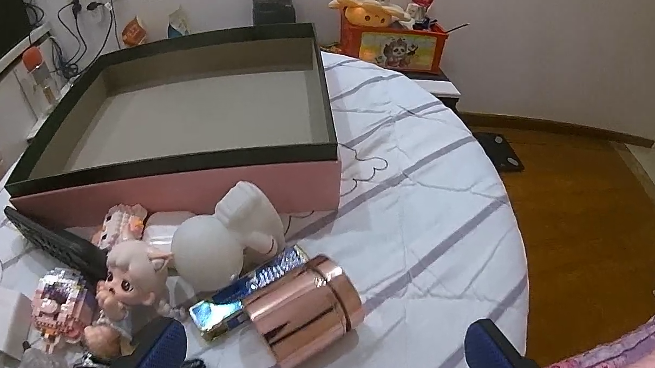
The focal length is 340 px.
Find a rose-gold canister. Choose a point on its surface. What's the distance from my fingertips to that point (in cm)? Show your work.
Where the fingertips would meet: pixel (326, 319), depth ~ 12.9 cm
Rose-gold canister: pixel (303, 311), depth ~ 15.9 cm
Forward = object depth - fingertip depth = 15.9 - 12.9 = 3.0 cm
Right of the fingertips ~ -1.1 cm
Down from the fingertips ~ 0.4 cm
Distance = sqrt(forward**2 + right**2 + down**2) = sqrt(3.0**2 + (-1.1)**2 + 0.4**2) = 3.2 cm
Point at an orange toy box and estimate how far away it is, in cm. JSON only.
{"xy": [395, 43], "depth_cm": 91.8}
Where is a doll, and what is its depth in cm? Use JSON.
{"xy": [127, 283], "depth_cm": 16.6}
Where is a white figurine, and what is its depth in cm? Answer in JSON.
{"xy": [221, 238], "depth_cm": 18.1}
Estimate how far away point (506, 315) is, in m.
0.192
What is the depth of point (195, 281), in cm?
17.9
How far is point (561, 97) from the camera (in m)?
1.380
